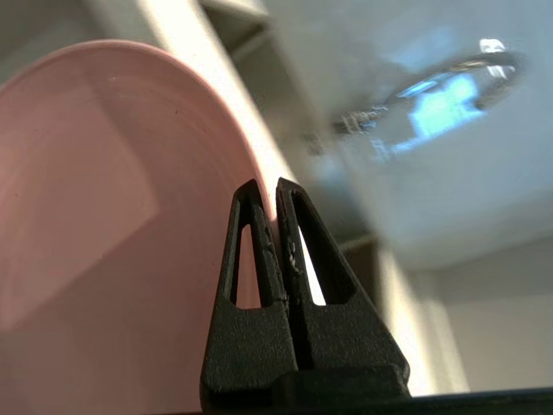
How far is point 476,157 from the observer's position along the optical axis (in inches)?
27.18

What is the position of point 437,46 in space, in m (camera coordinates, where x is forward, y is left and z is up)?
(0.609, -0.253, 0.254)

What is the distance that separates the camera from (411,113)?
0.680 metres

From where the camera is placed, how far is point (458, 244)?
0.788 meters

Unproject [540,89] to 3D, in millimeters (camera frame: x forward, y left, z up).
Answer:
(605, -407, 183)

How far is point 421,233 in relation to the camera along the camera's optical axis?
783 mm

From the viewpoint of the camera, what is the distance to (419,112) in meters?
0.675

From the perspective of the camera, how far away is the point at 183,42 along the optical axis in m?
0.299

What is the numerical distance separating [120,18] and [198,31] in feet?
0.248

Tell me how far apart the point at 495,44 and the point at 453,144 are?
6.65 inches

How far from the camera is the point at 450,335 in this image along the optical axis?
2.178ft

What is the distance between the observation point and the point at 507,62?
59.6 centimetres

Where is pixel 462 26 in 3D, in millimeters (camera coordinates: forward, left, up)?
(579, -277, 272)

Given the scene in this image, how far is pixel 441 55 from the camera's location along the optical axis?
61.5 cm

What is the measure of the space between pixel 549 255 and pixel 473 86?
327 mm
